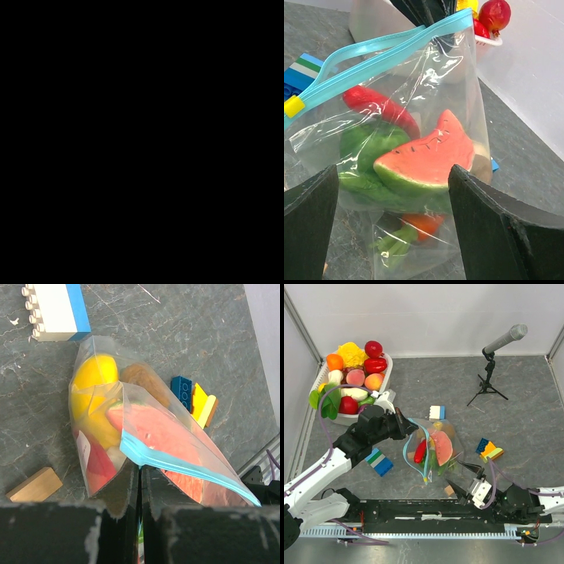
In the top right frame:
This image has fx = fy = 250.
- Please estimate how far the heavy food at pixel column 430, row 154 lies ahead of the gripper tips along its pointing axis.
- 0.063 m
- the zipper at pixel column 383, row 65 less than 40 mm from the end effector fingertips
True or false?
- false
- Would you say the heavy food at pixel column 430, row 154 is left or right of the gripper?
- right
